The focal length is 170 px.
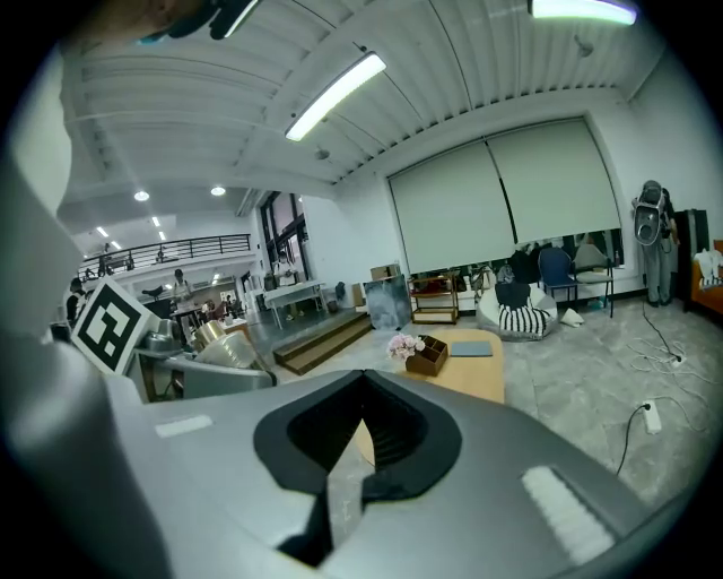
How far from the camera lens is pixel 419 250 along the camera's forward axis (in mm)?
2629

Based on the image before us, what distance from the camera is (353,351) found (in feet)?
6.892

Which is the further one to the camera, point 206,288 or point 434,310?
point 206,288

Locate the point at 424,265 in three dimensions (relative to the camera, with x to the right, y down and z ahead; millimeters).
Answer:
(970, -361, 2639)

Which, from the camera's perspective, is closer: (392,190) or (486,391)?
(486,391)

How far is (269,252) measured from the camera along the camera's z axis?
250.44 inches

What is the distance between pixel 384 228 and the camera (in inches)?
108.53

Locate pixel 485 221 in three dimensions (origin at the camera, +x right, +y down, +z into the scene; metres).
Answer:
(1.642, -0.901, 1.941)

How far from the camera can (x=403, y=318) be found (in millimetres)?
2507

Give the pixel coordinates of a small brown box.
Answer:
(429, 357)

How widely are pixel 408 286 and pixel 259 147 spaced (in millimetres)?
2728

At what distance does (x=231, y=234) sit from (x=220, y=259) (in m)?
1.206

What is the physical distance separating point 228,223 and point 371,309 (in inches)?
305.68

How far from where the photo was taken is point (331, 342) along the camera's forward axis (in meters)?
2.295

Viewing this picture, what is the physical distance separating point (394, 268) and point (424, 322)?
3.135 feet

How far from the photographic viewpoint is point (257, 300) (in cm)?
660.2

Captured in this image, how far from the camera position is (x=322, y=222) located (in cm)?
358.6
